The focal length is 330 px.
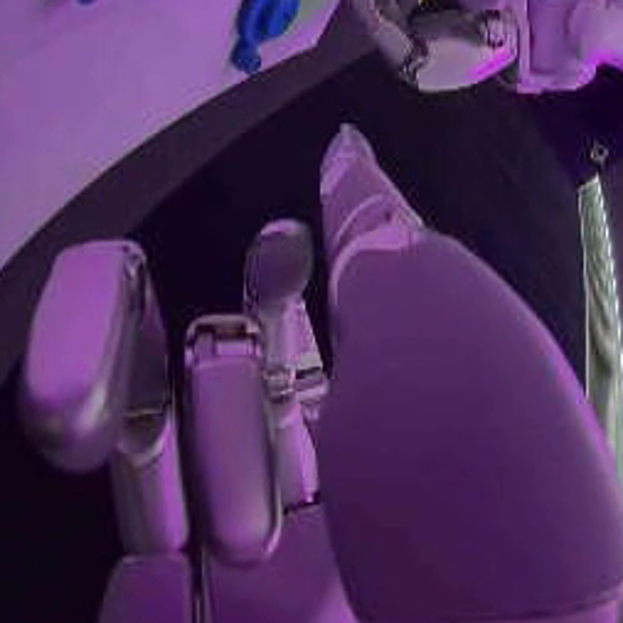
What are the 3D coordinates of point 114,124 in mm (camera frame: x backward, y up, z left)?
(-187, 94, 131)

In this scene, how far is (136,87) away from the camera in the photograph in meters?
0.180

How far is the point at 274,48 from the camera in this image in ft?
0.981

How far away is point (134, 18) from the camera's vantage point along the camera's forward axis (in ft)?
0.451

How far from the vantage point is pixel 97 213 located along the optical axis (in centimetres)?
25.2

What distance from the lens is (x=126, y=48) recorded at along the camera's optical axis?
14.9cm

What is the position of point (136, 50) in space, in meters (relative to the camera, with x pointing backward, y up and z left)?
(-0.157, 0.116, 0.105)

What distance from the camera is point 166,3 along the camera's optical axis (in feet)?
0.485

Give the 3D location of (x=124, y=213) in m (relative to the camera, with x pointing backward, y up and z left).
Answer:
(-0.293, 0.073, 0.182)

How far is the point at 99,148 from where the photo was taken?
0.189 metres

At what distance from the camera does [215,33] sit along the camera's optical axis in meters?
0.206

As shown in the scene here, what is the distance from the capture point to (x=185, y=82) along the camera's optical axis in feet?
0.729
